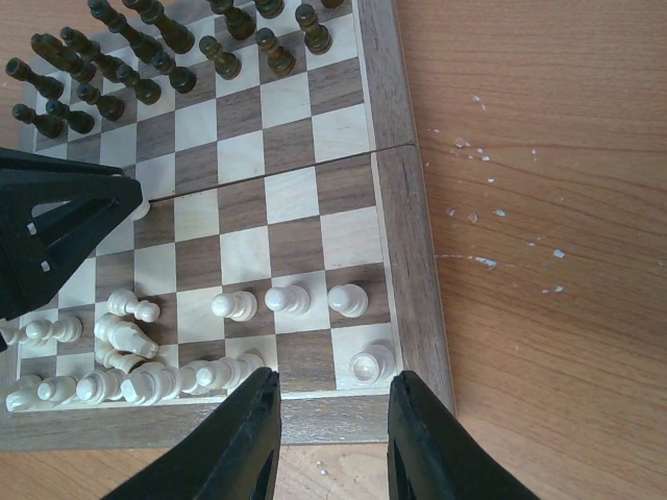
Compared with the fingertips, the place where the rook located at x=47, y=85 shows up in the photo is higher.
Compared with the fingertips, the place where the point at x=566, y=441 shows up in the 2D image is lower.
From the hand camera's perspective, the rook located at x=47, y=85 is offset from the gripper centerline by 1.6 inches up.
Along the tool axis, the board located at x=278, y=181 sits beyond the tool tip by 5.9 inches.
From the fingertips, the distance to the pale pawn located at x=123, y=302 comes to 7.2 inches.
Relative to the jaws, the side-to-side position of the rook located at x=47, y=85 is 8.3 inches to the left.
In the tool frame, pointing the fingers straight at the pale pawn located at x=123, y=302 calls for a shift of 4.8 inches to the left and 2.4 inches down.
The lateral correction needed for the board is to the left.
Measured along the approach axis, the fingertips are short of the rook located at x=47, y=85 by 9.5 inches.
